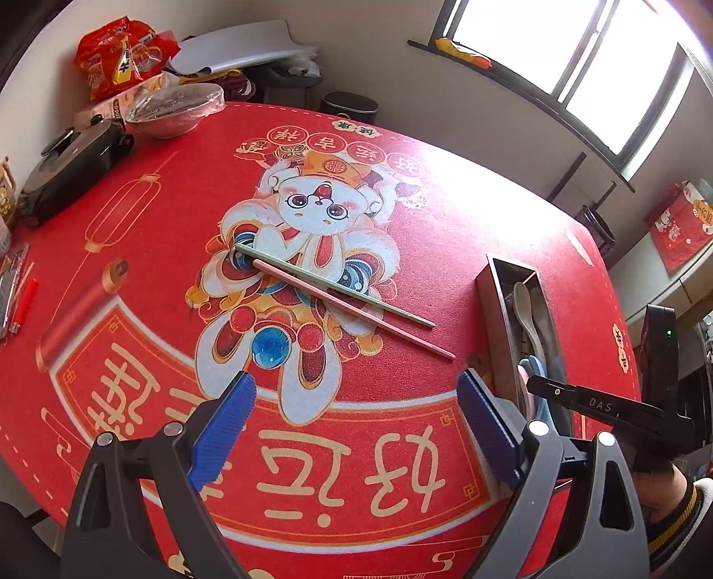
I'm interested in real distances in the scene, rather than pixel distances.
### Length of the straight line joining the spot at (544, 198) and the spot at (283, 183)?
155.2cm

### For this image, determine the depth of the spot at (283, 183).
34.7cm

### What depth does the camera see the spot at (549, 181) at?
113.6cm

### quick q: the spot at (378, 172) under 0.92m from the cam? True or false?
true

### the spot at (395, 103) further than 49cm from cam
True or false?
true

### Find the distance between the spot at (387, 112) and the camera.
104.9cm

